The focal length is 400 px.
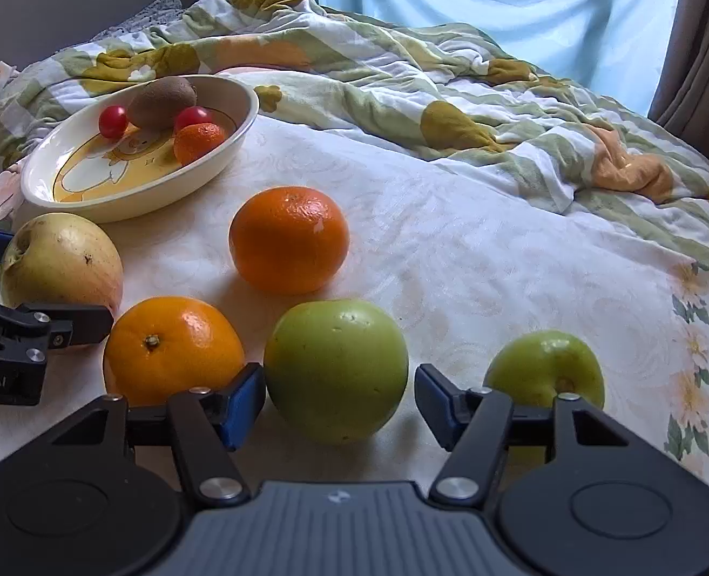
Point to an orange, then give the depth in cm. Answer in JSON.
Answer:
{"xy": [173, 350], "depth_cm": 12.3}

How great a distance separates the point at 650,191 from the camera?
22.71 inches

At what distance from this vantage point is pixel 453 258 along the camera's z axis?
213 mm

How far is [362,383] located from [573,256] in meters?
0.176

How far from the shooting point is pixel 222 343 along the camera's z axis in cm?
13.6

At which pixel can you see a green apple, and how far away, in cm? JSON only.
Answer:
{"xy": [336, 368], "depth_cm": 11.2}

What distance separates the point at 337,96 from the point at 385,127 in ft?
0.352

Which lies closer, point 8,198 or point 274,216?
point 274,216

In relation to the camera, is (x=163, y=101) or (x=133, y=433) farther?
(x=163, y=101)

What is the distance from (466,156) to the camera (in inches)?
20.35

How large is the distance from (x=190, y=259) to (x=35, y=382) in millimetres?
123

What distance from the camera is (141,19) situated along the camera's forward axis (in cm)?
95.1

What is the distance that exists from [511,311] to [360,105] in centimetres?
55.8

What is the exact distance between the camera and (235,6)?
86.6 cm

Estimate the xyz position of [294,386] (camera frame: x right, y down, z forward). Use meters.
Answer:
(-0.018, 0.029, 0.116)

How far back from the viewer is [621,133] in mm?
712

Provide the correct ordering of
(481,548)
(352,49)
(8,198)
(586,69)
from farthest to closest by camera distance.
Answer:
(586,69) > (352,49) > (8,198) > (481,548)

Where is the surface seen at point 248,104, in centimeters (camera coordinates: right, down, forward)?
(-7.8, -13.6, 27.0)

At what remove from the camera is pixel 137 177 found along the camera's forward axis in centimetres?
24.9
